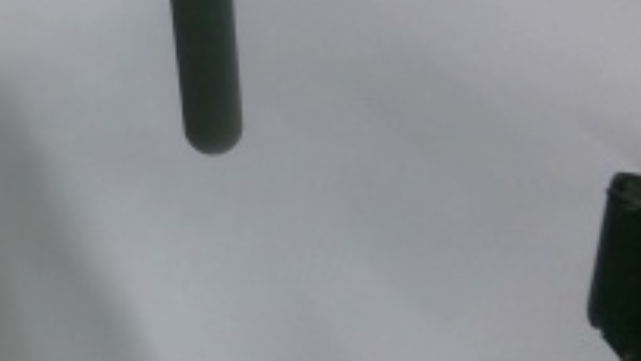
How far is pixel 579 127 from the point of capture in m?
0.29

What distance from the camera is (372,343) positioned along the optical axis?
212mm

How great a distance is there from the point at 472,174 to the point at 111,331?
14.5 cm

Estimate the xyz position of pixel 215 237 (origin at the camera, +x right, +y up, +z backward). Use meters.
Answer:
(-0.039, -0.021, -0.248)

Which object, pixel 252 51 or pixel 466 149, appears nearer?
pixel 466 149

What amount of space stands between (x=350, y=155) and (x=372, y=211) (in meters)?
0.04

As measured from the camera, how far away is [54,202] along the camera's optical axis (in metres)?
0.26

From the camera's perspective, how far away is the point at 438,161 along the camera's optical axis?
27.7cm

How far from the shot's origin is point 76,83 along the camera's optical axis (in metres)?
0.33

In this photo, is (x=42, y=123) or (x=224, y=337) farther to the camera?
(x=42, y=123)

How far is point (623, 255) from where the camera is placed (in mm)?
94

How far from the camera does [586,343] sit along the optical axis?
0.697ft

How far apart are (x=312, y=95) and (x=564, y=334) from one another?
0.495 ft

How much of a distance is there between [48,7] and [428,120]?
25.3 cm

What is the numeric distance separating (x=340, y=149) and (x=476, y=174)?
53 mm

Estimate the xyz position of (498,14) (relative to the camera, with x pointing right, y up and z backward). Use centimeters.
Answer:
(9.0, 8.6, -36.6)

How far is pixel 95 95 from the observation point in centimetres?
32.3

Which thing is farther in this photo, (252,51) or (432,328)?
(252,51)

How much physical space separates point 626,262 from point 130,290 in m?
0.17

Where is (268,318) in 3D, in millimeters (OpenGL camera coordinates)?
(-17, -44, -220)

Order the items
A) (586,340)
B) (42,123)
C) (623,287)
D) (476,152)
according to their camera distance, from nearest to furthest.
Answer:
(623,287), (586,340), (476,152), (42,123)

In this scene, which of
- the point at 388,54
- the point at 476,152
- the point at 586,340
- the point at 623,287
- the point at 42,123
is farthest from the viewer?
the point at 388,54

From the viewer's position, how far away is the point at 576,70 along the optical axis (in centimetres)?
32.4
